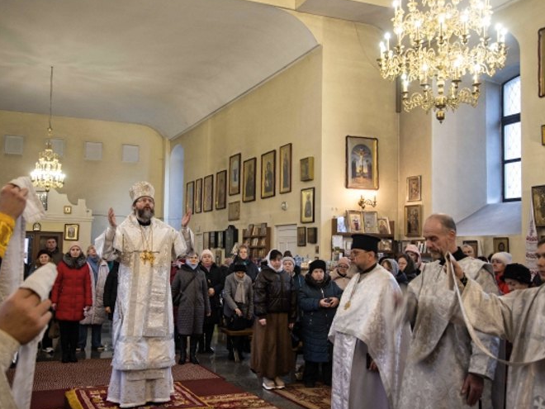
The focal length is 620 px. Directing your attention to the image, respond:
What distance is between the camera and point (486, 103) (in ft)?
50.1

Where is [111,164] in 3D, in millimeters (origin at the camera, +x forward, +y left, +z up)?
(26097, 6744, 1664)

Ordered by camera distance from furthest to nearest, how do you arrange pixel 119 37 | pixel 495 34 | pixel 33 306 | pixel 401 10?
pixel 119 37 → pixel 495 34 → pixel 401 10 → pixel 33 306

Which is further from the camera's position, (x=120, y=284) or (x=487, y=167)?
(x=487, y=167)

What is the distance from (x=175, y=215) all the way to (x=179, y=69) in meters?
8.40

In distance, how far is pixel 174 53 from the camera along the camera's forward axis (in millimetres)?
18051

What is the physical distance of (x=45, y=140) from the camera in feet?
82.9

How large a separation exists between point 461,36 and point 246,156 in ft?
32.0

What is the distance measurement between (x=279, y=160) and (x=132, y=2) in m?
5.46

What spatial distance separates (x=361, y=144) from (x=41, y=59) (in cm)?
1033

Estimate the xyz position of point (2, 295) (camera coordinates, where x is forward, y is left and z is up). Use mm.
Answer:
(2512, 1095, -369)

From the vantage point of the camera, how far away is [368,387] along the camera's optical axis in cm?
525

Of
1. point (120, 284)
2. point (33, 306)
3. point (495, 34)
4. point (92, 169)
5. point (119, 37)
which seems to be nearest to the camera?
point (33, 306)

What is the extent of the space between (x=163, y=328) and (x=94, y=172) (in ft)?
66.7

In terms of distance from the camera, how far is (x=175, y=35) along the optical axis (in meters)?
16.7

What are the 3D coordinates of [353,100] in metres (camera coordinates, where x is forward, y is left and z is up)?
(15.25, -1.96, 2.53)

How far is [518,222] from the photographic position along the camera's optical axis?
13103 mm

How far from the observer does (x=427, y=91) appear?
10.9 metres

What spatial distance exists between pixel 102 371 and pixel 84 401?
3.03m

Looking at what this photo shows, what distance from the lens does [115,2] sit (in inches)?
588

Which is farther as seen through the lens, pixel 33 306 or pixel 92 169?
pixel 92 169

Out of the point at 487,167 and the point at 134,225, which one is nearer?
the point at 134,225

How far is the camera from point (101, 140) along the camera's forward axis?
2602cm
